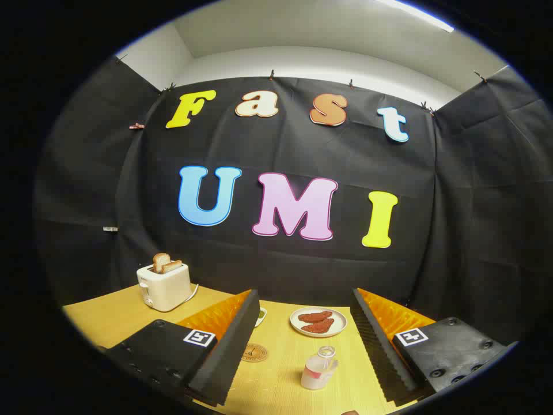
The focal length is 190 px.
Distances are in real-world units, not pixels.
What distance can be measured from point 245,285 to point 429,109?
5.566 ft

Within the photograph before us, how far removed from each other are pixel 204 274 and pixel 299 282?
459mm

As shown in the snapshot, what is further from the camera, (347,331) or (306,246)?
(306,246)

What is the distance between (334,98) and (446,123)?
2.460 feet

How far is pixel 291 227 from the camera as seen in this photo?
79.7 cm

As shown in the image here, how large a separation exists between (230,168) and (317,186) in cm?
41.6

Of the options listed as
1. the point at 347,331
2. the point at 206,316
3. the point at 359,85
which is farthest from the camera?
the point at 359,85

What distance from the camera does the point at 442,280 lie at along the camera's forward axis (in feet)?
1.893

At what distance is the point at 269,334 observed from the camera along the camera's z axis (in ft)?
1.535

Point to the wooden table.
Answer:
(108, 320)

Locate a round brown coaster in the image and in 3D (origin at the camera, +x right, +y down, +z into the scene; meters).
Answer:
(253, 352), at (-0.086, 0.438, 0.357)

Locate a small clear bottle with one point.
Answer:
(318, 369)

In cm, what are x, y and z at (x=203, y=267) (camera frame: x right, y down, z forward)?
(-36.5, 32.2, 83.1)

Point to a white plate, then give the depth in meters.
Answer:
(318, 321), 0.543 meters

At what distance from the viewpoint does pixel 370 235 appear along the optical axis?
76.3cm

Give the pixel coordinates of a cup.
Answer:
(261,314)

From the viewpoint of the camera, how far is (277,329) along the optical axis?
50.0 cm

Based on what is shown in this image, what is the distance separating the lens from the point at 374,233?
76.2 centimetres

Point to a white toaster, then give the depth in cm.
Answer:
(164,285), 51.4 cm

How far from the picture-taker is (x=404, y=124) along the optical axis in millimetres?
804

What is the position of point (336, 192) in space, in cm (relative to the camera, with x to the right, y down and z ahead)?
(26.2, -7.9, 79.7)

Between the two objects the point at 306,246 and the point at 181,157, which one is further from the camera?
the point at 181,157

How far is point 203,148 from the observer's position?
2.921ft
